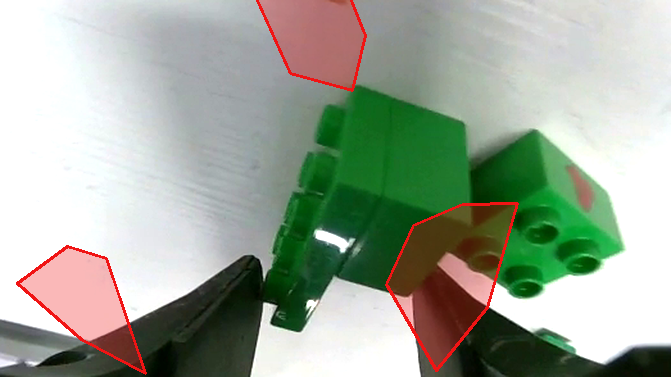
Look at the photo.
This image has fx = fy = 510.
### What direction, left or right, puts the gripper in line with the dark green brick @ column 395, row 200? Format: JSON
{"value": "right"}

